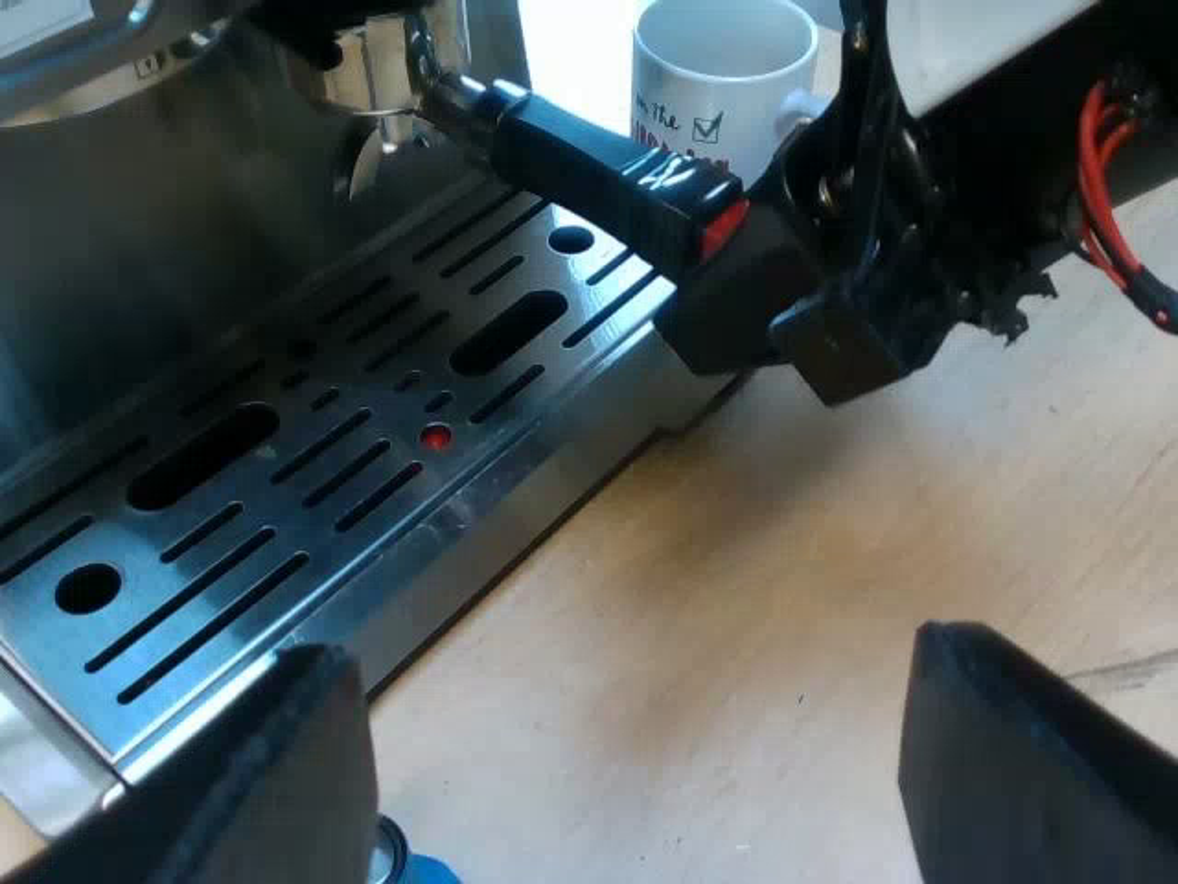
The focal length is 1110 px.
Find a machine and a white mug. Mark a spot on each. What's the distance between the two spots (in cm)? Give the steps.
Machine: pixel (350, 308), depth ≈ 42.3 cm
White mug: pixel (685, 109), depth ≈ 47.6 cm
Offset in the image plane ≈ 16.0 cm
Depth offset = 47.6 - 42.3 = 5.3 cm
Total distance = √(offset in the image plane² + depth offset²) = √(16.0² + 5.3²) = 16.9 cm
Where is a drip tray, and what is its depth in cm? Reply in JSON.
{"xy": [337, 477], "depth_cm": 36.9}
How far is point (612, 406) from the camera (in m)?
0.40
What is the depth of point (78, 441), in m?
0.38
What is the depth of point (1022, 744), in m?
0.09
